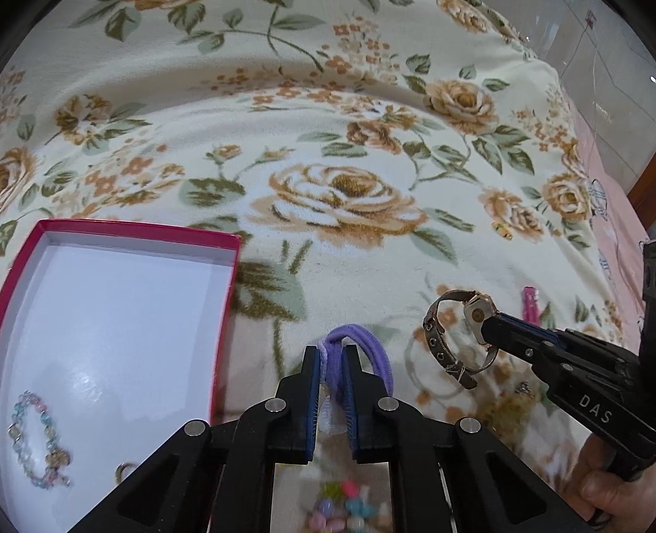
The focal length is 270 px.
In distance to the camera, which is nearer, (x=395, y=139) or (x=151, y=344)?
(x=151, y=344)

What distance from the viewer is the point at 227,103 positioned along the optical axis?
33.0 centimetres

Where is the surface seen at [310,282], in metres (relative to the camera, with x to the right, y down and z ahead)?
(-0.013, 0.012, 0.198)

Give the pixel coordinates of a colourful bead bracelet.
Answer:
(340, 516)

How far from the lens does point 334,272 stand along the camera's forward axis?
8.12 inches

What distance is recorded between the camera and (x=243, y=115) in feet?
1.048

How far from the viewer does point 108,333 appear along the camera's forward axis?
135 mm

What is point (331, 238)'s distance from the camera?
0.225 m

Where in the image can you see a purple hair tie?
[372, 342]

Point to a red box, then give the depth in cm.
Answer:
(133, 231), 16.7 cm

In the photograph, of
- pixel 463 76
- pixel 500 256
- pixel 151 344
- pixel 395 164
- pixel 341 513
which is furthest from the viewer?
pixel 463 76

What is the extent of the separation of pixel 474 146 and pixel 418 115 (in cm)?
14.0

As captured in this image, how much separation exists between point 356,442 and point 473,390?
0.496 ft

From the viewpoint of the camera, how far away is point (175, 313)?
0.525 feet

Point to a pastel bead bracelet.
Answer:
(39, 439)

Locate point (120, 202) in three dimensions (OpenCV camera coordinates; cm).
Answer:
(-21.8, -7.1, 21.2)

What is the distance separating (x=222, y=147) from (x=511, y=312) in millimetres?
360

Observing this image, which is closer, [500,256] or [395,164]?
[500,256]

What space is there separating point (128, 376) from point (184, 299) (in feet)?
0.227

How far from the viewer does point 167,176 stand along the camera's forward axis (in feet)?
0.781

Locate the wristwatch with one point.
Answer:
(477,308)

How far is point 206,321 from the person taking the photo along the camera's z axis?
0.536 feet
